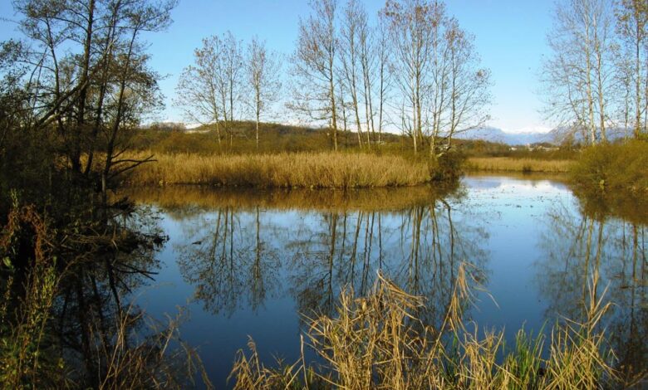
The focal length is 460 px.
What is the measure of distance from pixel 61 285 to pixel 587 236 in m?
8.64

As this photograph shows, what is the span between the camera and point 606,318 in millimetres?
4285

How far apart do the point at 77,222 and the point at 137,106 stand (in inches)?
141

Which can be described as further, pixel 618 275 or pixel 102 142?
pixel 102 142

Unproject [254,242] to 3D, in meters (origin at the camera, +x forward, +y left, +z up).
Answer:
(8.21, 1.23, -0.85)

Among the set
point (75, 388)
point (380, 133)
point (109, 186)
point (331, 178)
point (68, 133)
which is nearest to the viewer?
point (75, 388)

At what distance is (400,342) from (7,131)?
5604mm

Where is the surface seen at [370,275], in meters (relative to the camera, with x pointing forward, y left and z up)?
(5.86, -0.59, -1.01)

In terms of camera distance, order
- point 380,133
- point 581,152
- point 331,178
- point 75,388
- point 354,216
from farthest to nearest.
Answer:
point 380,133 > point 581,152 > point 331,178 > point 354,216 > point 75,388

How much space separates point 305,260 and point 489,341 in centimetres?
441

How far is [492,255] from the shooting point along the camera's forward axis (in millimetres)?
7172

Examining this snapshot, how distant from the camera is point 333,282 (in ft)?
18.3

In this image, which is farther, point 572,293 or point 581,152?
point 581,152

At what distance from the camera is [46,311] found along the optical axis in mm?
2414

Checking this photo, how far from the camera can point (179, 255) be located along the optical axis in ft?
23.5

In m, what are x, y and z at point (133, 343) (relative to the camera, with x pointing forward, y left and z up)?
(3.69, 1.52, -1.19)

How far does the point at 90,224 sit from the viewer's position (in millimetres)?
6484

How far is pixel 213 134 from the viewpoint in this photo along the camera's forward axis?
31.1 metres

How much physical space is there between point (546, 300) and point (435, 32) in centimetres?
2086

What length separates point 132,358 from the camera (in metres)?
3.14

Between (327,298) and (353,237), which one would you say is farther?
(353,237)

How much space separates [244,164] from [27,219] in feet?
55.4

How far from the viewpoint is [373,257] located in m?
6.84
